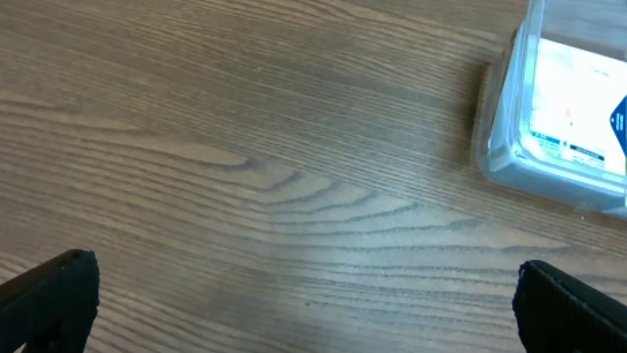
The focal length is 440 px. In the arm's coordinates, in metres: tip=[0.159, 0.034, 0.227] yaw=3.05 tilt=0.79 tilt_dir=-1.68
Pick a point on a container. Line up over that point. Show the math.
Container: pixel (604, 128)
Where the gripper would land: (297, 275)
Offset right in the image ≈ 0.220 m
Offset up in the image ≈ 0.101 m
Image right, in the arm's axes = (cos(yaw), sin(yaw)) = (cos(3.05), sin(3.05)) = (-0.996, 0.091)
Image up, in the arm's axes = (-sin(yaw), cos(yaw)) = (-0.091, -0.996)
Move = offset right × image right + offset up × image up = 0.220 × (-0.996, 0.091) + 0.101 × (-0.091, -0.996) = (-0.228, -0.081) m
New position = tip + move = (0.159, 0.034) + (-0.228, -0.081) = (-0.069, -0.047) m
Length of the move = √((-0.228)² + (-0.081)²) = 0.242 m
Already lined up (within 0.02 m)? 0.242 ≥ 0.02, so no
